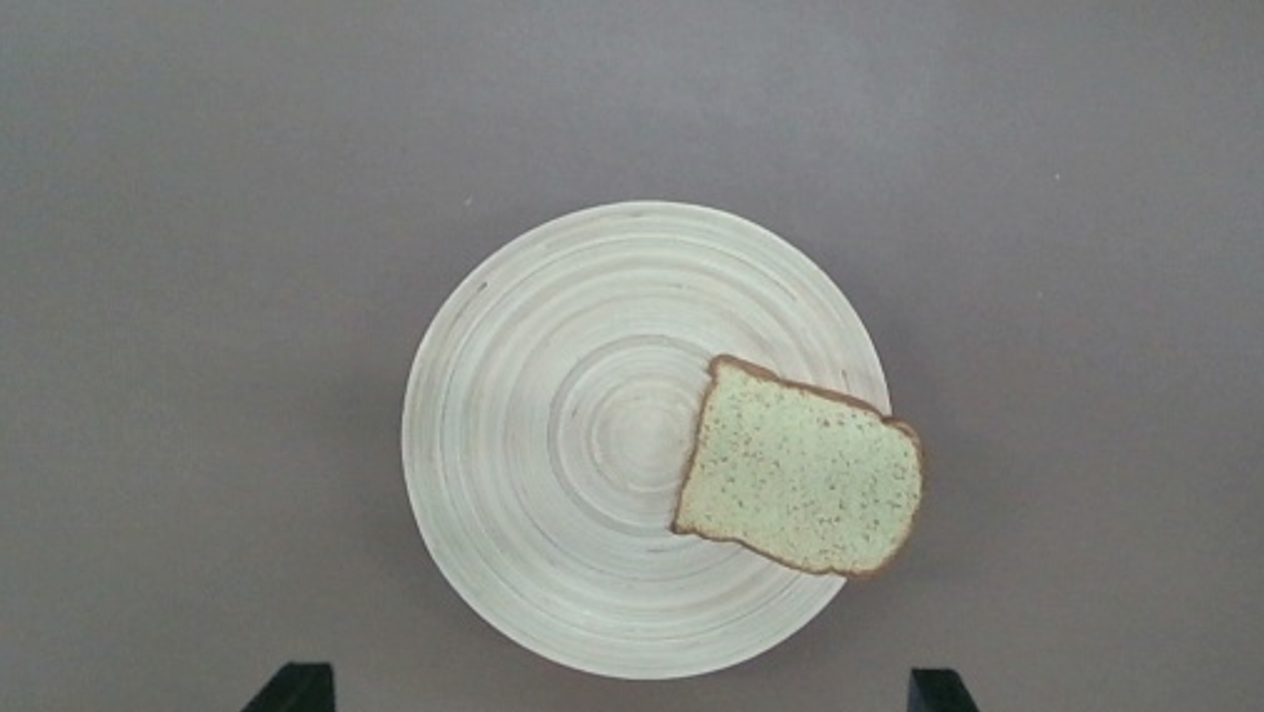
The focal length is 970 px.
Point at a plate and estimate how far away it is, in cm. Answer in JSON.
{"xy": [543, 463], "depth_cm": 61.8}
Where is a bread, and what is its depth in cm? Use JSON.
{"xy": [803, 500], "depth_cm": 58.7}
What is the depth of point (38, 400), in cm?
62.2
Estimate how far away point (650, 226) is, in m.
0.58
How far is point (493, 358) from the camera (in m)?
0.60
